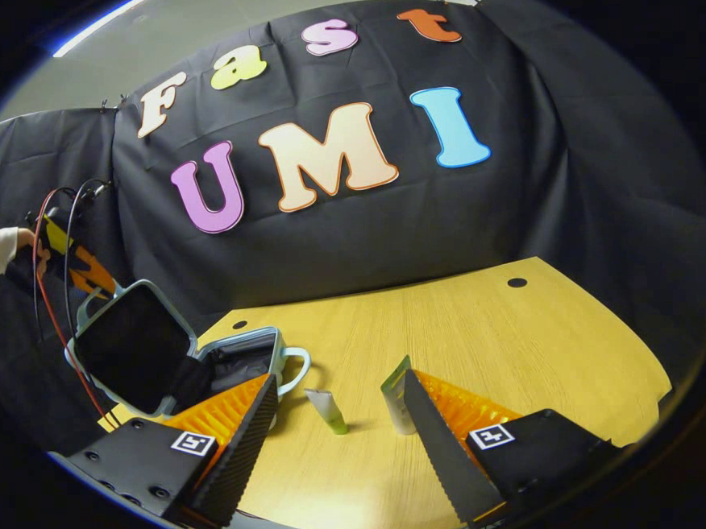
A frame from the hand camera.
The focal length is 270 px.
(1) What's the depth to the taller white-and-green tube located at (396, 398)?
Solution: About 24.9 cm.
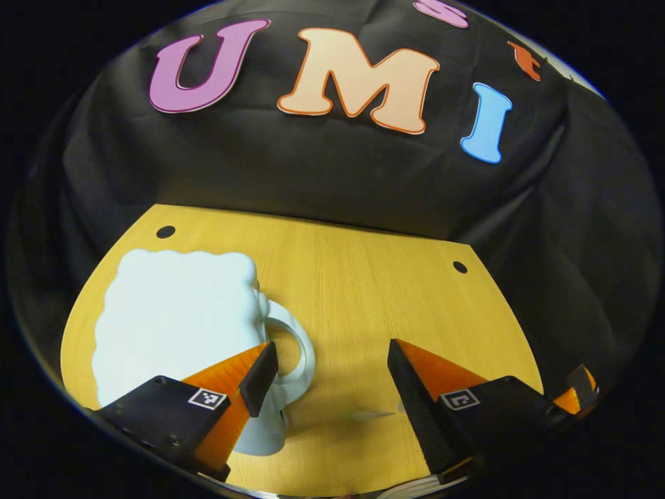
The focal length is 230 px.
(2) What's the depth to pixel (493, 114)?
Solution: About 37.5 cm.
